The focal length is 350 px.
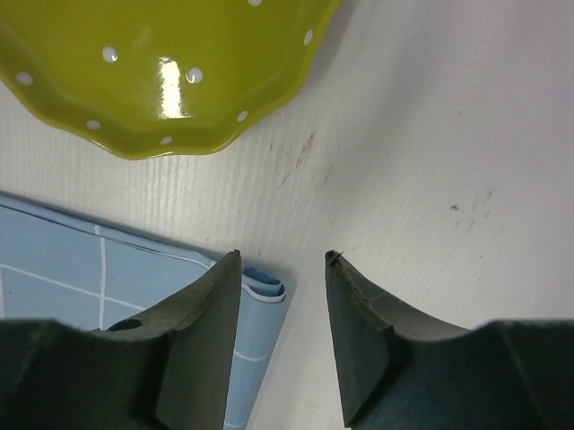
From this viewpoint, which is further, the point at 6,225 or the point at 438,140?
the point at 6,225

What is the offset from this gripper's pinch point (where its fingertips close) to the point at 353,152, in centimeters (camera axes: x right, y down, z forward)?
(4.0, -5.3, 4.9)

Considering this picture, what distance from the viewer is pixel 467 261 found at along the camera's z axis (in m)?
0.218

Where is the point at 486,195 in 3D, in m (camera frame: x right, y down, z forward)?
(0.115, -0.012, 0.201)

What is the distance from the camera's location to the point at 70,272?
0.252m

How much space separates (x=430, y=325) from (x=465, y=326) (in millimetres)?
198

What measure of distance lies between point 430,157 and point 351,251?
0.074 m

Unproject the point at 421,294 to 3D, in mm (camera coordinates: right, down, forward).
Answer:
(90, 52, 231)

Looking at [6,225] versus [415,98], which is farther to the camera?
[6,225]

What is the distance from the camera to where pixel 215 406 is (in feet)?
0.299

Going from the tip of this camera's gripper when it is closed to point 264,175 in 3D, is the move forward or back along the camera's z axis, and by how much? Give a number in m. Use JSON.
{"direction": "forward", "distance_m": 0.060}

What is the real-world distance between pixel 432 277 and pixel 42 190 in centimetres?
26.2

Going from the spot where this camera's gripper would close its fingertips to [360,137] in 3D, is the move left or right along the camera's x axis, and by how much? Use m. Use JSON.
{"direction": "right", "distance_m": 0.042}

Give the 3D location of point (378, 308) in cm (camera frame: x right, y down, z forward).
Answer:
(2.2, 2.3, 8.5)

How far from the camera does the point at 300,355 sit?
264mm

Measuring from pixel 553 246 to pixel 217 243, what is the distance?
8.20 inches

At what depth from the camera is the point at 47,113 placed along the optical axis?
0.189 meters

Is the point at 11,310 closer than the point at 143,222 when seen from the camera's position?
No

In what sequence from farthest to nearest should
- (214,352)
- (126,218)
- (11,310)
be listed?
(11,310), (126,218), (214,352)

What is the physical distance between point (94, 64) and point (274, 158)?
10.9 centimetres

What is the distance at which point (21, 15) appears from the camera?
0.181 m

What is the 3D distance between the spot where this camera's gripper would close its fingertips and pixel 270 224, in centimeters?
7.4

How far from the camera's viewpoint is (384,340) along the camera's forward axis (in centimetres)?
5.9

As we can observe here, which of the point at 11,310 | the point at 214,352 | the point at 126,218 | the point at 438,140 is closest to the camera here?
the point at 214,352

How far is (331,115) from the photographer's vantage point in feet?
0.628

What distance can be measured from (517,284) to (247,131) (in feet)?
0.638

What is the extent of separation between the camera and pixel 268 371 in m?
0.275
